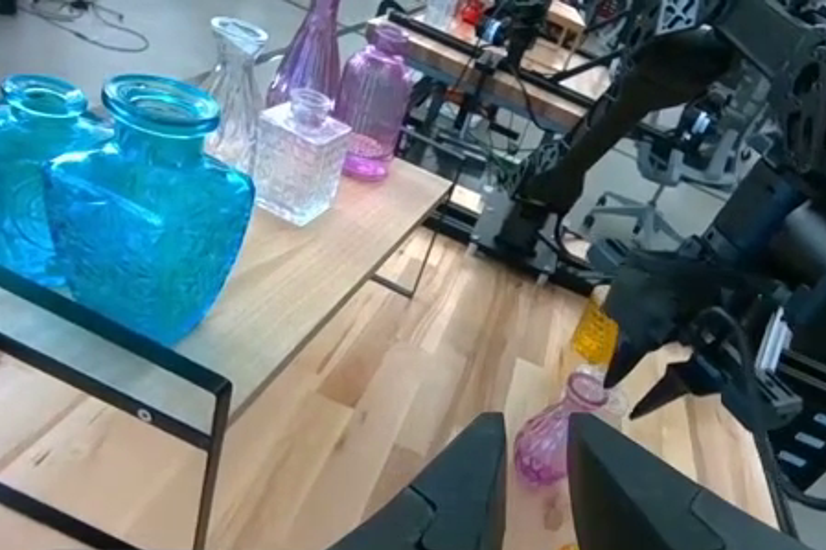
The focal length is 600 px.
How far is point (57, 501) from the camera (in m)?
0.38
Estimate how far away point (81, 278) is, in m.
0.27
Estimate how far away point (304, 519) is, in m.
0.43
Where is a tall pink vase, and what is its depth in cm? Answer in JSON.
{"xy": [308, 70], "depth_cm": 52.3}
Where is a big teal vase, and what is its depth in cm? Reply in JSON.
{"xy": [148, 203], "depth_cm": 25.6}
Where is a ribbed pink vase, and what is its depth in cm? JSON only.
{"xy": [372, 89], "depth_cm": 50.8}
